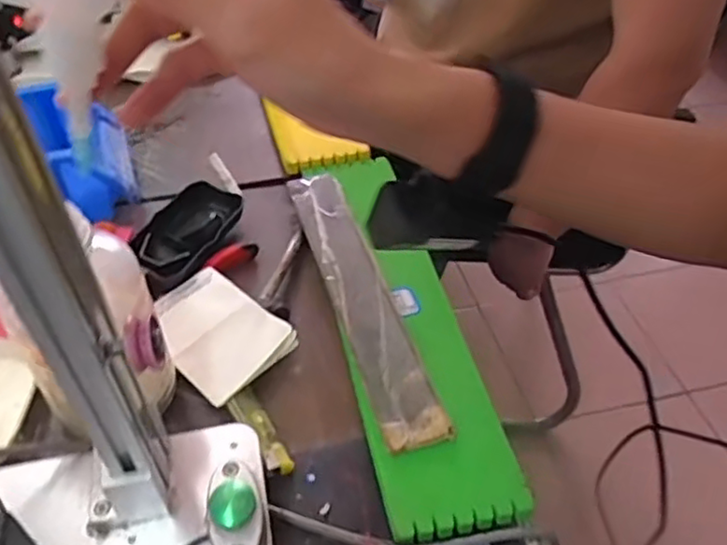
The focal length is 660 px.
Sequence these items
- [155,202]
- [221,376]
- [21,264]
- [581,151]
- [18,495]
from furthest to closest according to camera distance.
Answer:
[155,202] → [221,376] → [18,495] → [581,151] → [21,264]

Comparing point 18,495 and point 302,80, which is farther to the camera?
point 18,495

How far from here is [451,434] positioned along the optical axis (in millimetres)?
402

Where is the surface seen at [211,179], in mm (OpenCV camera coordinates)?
(-141, -86, 616)

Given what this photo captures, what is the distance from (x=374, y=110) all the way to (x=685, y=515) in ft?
3.431

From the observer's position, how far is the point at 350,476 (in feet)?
1.313

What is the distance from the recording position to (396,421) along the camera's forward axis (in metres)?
0.409

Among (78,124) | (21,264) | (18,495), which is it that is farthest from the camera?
(18,495)

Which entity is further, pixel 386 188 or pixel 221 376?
pixel 221 376

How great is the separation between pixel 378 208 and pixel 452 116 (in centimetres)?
7.1

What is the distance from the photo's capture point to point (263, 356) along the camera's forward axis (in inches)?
17.38

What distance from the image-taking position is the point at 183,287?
0.494m

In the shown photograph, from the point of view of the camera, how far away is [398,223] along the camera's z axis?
1.083 ft

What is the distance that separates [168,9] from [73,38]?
4.1cm

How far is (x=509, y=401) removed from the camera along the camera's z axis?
3.971 ft

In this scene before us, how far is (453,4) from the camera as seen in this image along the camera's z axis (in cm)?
76.0

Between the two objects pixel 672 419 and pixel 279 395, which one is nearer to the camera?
pixel 279 395

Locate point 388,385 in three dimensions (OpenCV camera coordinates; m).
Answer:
(0.016, 0.073, 0.428)

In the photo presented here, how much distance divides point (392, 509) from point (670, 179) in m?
0.233

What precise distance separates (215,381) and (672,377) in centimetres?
106.6

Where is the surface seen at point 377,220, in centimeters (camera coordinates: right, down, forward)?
(0.7, -2.7, 34.2)

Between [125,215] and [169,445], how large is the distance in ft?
0.824

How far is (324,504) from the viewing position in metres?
0.385
